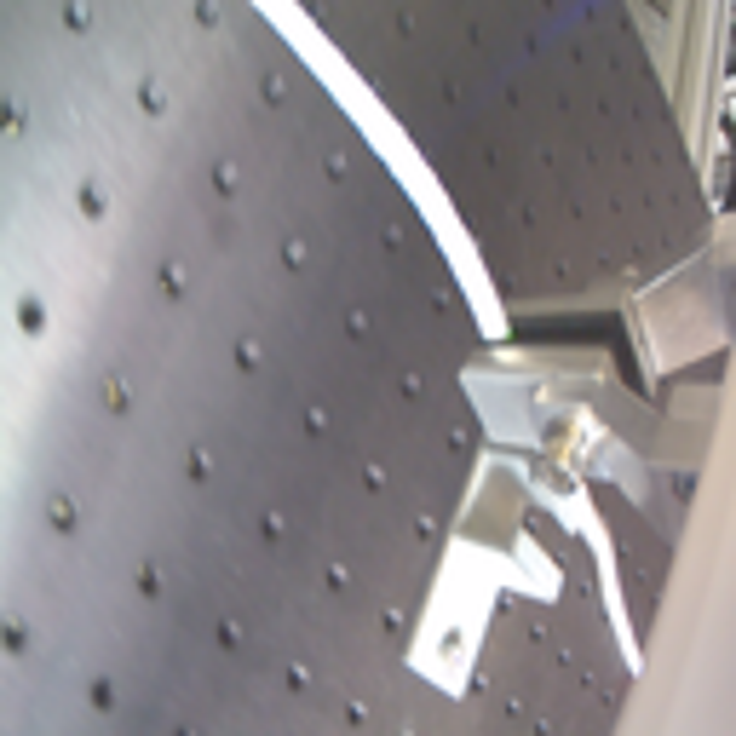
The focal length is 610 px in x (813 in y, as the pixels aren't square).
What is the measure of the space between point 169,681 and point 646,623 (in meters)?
0.250

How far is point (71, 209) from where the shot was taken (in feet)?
0.423

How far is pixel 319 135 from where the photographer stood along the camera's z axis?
16.9 centimetres

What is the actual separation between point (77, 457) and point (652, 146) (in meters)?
0.291

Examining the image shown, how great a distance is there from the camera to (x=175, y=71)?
0.470 feet

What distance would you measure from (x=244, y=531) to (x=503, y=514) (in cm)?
9.8

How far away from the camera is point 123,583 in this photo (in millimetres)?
136

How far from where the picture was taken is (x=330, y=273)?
17.2 cm

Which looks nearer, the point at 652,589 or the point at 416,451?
the point at 416,451

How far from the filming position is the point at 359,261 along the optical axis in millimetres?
178

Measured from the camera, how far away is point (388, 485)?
184 mm

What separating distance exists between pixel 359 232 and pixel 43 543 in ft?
0.351

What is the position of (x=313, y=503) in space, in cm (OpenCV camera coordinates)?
(-1.4, 2.7, 16.8)

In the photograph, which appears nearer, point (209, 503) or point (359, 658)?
point (209, 503)

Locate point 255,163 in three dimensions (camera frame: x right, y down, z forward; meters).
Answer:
(-0.029, -0.042, 0.157)

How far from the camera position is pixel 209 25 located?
6.03 inches

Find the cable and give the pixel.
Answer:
[388, 146]

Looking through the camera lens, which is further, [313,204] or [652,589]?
[652,589]
